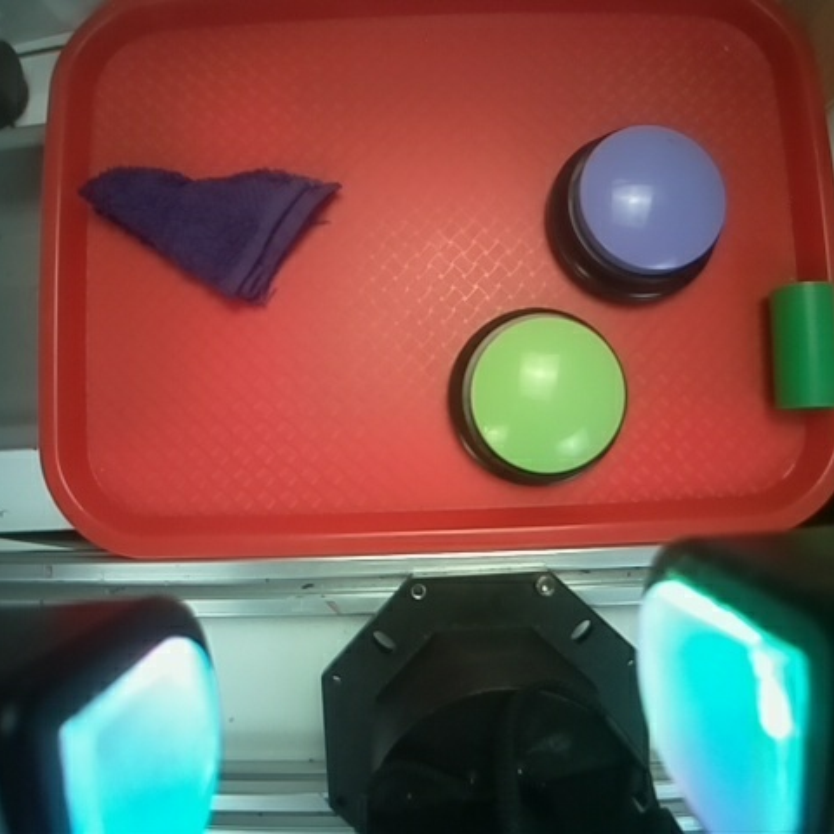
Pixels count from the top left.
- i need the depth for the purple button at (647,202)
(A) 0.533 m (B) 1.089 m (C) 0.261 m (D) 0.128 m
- C
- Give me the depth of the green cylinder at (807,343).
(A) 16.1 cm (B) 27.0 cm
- B
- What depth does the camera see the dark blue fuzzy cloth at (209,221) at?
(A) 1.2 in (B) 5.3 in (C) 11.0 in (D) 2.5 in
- C
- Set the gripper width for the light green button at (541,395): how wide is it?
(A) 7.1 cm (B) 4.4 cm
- A
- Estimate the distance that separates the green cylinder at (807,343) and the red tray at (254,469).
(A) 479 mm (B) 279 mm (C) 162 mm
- B
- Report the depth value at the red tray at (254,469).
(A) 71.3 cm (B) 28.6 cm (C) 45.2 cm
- B
